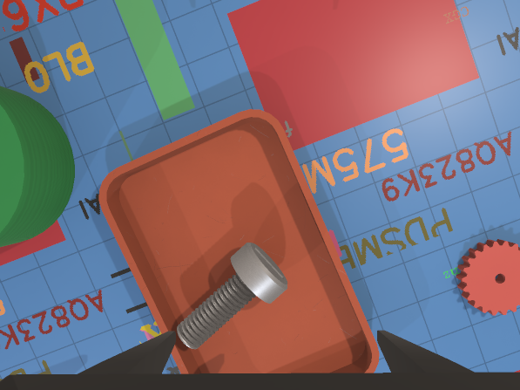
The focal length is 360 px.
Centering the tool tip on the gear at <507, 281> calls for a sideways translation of 0.153 m to the right.
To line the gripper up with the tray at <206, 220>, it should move 0.047 m to the left and 0.029 m up.
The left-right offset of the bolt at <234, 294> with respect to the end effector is 0.025 m to the left.
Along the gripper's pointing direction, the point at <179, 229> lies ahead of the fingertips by 0.115 m.
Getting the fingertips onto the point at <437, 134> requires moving 0.107 m to the right, 0.086 m up and 0.116 m forward.
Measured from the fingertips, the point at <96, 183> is 0.178 m away.
